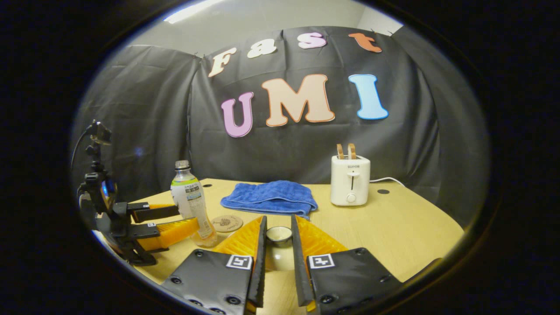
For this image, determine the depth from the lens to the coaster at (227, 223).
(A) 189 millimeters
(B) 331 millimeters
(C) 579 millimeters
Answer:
(B)
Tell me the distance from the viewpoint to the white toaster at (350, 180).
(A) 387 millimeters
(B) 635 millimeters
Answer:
(A)
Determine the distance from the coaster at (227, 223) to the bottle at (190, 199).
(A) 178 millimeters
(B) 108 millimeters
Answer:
(A)
